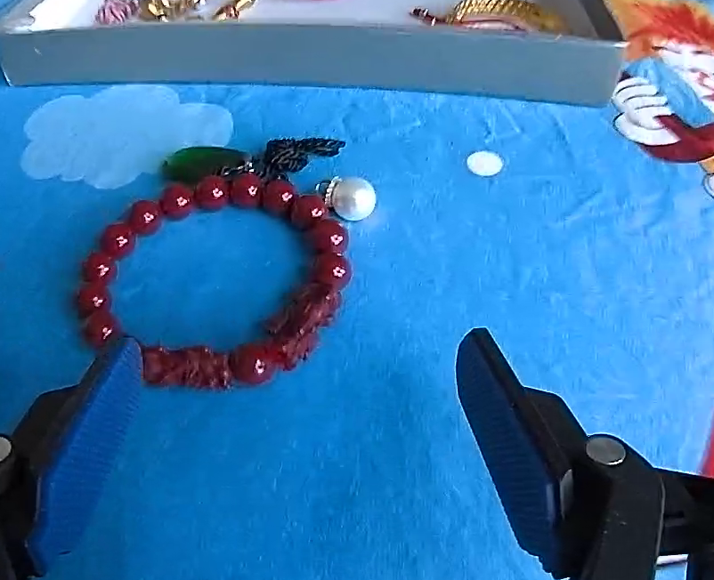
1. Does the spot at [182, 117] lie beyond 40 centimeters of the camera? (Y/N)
N
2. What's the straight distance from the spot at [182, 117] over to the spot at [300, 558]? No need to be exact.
17 centimeters
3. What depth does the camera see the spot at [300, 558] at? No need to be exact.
12 centimeters
